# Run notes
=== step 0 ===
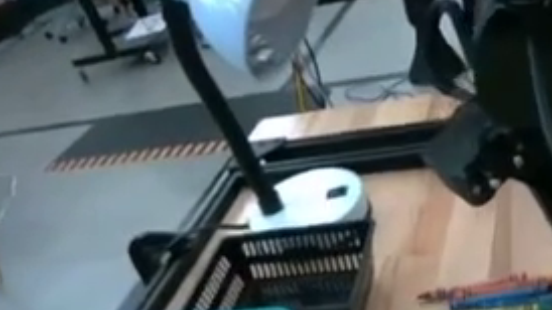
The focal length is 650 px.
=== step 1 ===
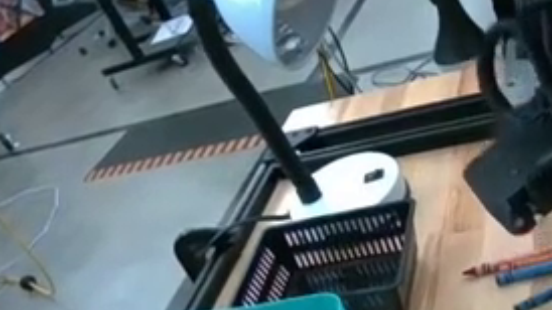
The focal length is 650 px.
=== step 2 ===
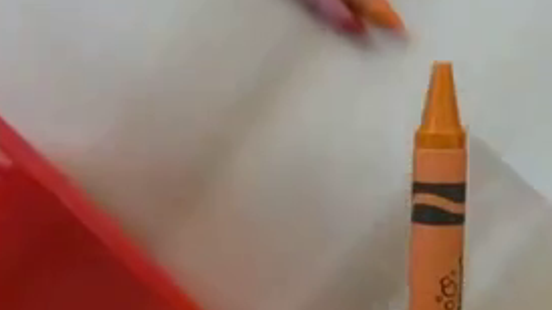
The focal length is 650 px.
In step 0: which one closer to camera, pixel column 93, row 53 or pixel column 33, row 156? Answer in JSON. {"estimate": "pixel column 33, row 156"}
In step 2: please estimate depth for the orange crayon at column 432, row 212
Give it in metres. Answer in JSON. {"estimate_m": 0.09}
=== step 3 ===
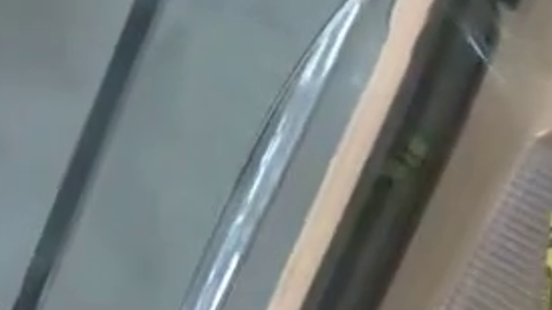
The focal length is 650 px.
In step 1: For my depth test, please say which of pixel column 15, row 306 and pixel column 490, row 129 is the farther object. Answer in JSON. {"estimate": "pixel column 15, row 306"}
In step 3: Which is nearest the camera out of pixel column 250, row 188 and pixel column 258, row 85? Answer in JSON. {"estimate": "pixel column 250, row 188"}
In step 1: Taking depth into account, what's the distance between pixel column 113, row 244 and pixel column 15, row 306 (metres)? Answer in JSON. {"estimate_m": 0.46}
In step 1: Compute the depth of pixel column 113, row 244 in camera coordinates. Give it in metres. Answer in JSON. {"estimate_m": 2.88}
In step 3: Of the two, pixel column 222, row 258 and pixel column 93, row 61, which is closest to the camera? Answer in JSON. {"estimate": "pixel column 222, row 258"}
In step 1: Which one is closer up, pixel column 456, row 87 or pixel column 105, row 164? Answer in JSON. {"estimate": "pixel column 456, row 87"}
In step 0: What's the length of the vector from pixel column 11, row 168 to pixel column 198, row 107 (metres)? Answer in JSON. {"estimate_m": 1.07}
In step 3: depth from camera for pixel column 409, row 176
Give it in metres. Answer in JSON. {"estimate_m": 0.22}
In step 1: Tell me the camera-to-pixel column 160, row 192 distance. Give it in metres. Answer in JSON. {"estimate_m": 3.09}
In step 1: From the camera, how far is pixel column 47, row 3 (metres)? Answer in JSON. {"estimate_m": 6.43}
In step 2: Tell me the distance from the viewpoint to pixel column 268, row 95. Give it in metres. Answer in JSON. {"estimate_m": 0.21}
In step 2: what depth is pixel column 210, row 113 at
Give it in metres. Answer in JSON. {"estimate_m": 0.21}
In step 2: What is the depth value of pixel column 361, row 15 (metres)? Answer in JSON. {"estimate_m": 0.21}
